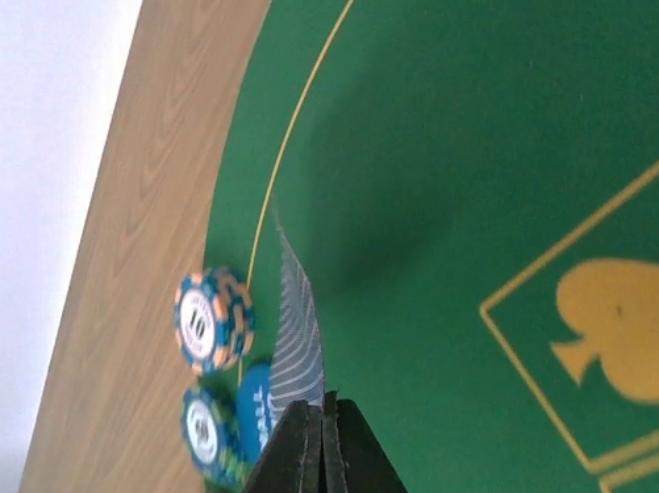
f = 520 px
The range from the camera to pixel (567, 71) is 4.4 inches.
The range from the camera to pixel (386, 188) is 5.9 inches.
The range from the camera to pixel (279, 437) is 3.0 inches.
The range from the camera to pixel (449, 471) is 5.5 inches.
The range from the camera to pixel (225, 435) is 8.2 inches.
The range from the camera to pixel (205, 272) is 8.2 inches.
